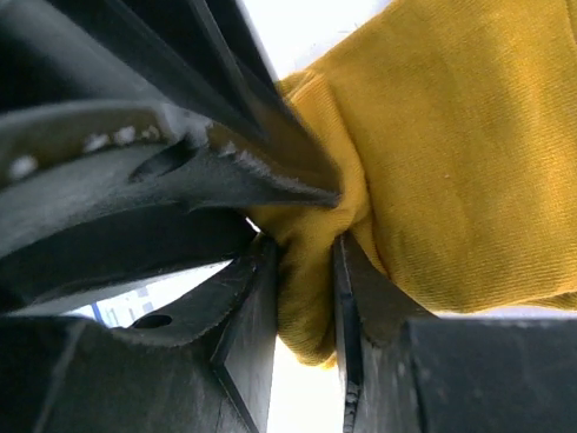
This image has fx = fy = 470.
The left-right offset of the yellow sock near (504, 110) with respect to the end effector is 0.044 meters right.
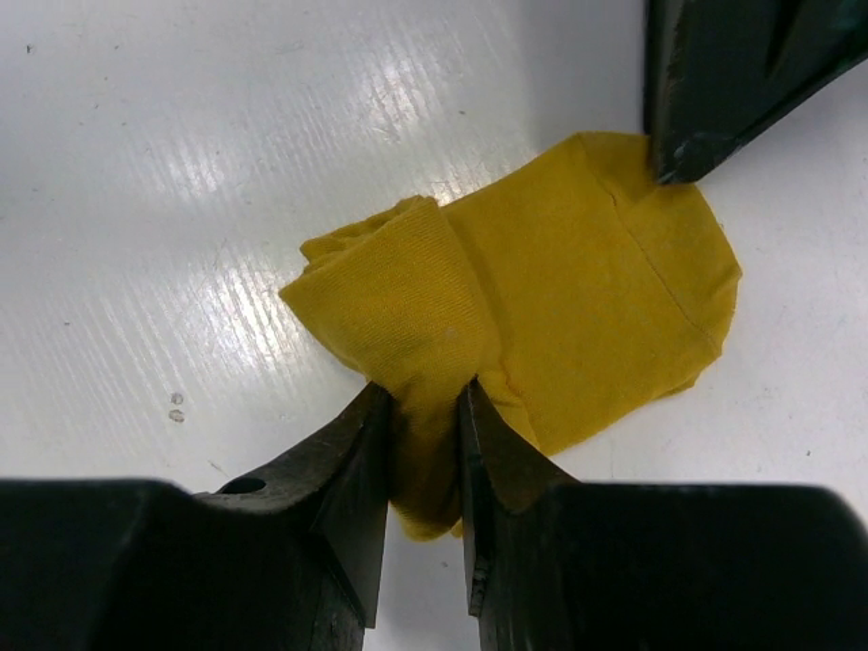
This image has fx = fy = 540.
The left-right offset of the mustard-yellow sock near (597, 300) with respect to the end effector is 0.051 meters right.
